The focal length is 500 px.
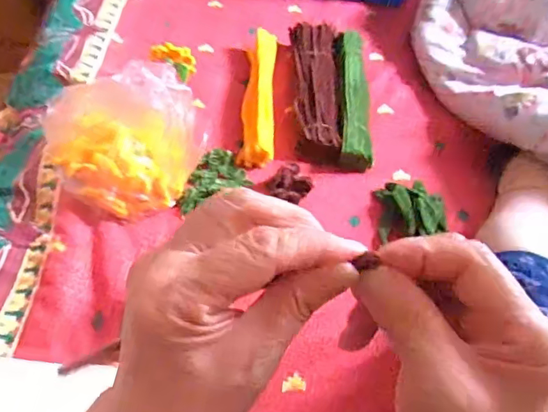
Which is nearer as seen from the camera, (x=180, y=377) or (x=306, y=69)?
(x=180, y=377)

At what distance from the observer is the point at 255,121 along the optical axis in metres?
0.74

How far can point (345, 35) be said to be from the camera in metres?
0.87

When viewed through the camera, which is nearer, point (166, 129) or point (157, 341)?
point (157, 341)

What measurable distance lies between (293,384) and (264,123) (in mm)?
376

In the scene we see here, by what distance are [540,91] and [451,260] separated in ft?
2.13

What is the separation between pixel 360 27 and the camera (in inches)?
37.97

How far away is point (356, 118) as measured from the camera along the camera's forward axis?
2.498 ft

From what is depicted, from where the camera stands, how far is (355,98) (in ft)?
2.54

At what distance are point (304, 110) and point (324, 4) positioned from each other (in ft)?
1.17

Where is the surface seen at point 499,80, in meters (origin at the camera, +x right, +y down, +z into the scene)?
(0.353, -0.195, 0.781)

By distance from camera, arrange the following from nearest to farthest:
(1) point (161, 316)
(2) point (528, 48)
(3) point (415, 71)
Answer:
(1) point (161, 316) < (2) point (528, 48) < (3) point (415, 71)

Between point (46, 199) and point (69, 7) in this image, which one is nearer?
point (46, 199)

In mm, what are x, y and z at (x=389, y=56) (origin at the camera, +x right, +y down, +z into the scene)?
(213, -274, 918)

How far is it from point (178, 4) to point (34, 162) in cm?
45.7

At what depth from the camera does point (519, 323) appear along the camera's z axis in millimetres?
184

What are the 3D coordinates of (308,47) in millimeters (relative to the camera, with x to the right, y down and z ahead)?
(58, -267, 841)

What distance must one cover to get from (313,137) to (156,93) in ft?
0.84

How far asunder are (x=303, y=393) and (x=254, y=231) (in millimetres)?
408

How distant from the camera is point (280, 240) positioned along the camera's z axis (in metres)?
0.19

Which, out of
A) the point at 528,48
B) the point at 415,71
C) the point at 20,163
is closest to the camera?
the point at 20,163

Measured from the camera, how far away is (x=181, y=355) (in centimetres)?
18.1

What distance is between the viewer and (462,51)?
848 millimetres
